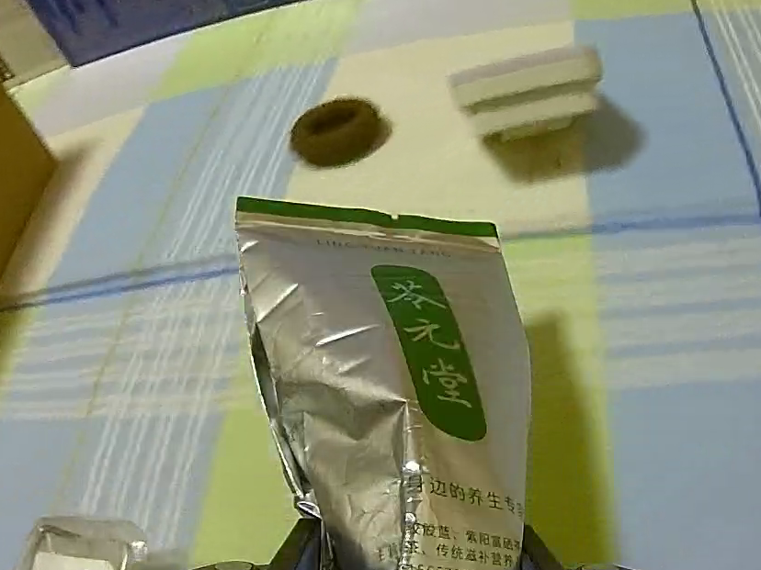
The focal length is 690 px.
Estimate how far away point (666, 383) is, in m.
0.23
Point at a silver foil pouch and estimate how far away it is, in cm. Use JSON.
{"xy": [387, 329], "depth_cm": 13.9}
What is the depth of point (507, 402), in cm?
13.6
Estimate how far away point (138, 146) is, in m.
0.41
